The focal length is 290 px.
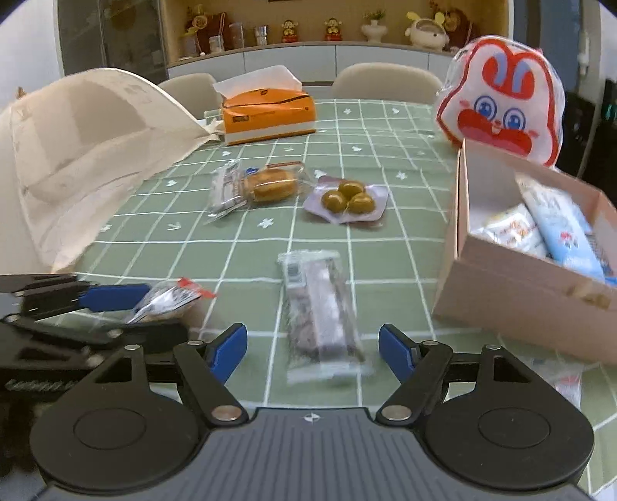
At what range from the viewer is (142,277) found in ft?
0.71

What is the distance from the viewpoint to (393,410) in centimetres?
5.6

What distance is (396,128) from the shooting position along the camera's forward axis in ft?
1.56

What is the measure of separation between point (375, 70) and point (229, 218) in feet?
2.48

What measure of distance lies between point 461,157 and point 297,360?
238 millimetres

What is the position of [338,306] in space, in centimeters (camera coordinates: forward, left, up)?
(18.7, -1.7, -3.0)

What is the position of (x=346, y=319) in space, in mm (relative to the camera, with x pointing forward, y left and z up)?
(179, -22, -37)

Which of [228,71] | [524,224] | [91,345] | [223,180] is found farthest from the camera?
[228,71]

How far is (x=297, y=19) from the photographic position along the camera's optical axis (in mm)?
1085

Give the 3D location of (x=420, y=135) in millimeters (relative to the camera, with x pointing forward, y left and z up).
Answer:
(451, -193, 221)

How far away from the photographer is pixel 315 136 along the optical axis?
17.57 inches

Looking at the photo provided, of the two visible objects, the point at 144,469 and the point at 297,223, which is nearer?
the point at 144,469

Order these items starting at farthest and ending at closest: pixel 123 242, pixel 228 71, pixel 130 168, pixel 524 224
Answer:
pixel 228 71, pixel 130 168, pixel 123 242, pixel 524 224

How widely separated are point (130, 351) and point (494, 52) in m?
0.50

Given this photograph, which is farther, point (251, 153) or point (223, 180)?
point (251, 153)

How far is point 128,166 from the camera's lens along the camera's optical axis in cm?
42.0

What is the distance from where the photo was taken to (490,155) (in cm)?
25.3

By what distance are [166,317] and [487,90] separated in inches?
18.20

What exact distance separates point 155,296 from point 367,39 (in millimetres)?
1535

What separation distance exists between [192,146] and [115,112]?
174 mm

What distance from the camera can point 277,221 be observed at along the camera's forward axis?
0.872ft

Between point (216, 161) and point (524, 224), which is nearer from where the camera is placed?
point (524, 224)

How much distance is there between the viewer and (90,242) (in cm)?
25.2
